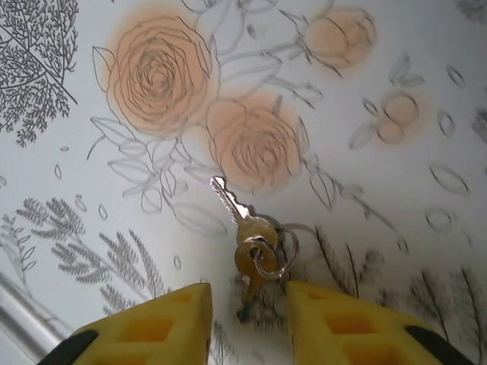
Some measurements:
- What move do the gripper fingers need, in their own frame, to reach the keys @ (247, 228)?
- 0.0 cm left, 1.8 cm up, 1.1 cm forward
- What move do the gripper fingers need, in their own frame, to reach the flowered cloth @ (396, 198)?
- 4.1 cm right, 3.2 cm up, 0.4 cm forward
